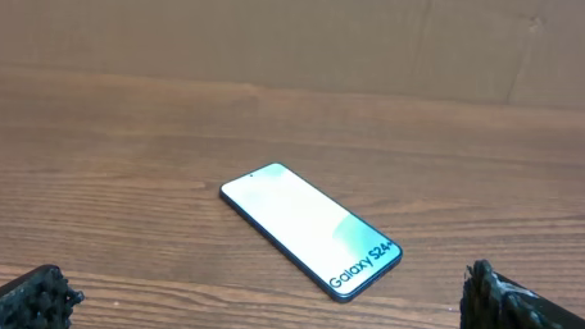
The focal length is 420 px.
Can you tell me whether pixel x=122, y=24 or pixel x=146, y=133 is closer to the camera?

pixel x=146, y=133

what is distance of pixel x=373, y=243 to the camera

34.1 centimetres

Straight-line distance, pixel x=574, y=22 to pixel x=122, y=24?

62.5 centimetres

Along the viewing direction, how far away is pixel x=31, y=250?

31.6 centimetres

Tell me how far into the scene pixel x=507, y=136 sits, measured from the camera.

53.9 centimetres

